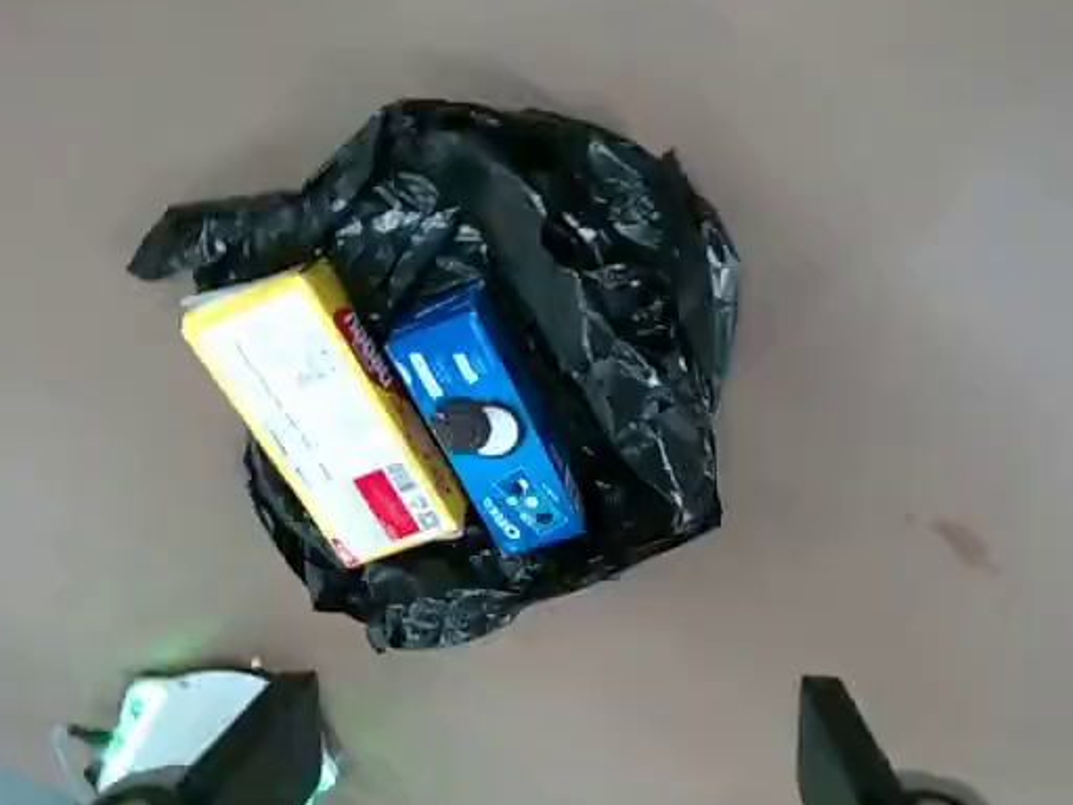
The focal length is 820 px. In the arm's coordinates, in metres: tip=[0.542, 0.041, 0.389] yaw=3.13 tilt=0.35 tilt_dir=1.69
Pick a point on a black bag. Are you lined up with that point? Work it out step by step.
Black bag: pixel (604, 267)
Going straight down, the gripper lands at: (572, 257)
Gap right in the image ≈ 0.016 m
Gap up in the image ≈ -0.005 m
Image right, in the arm's axes = (cos(yaw), sin(yaw)) = (cos(3.13), sin(3.13)) = (-1.000, 0.012)
Image up, in the arm's axes = (-sin(yaw), cos(yaw)) = (-0.012, -1.000)
Move = gap right × image right + gap up × image up = 0.016 × (-1.000, 0.012) + (-0.005) × (-0.012, -1.000) = (-0.016, 0.005) m
New position = tip + move = (0.542, 0.041) + (-0.016, 0.005) = (0.526, 0.046) m
Length of the move = √((-0.016)² + 0.005²) = 0.017 m
Lined up (within 0.02 m)? 0.017 < 0.02, so yes
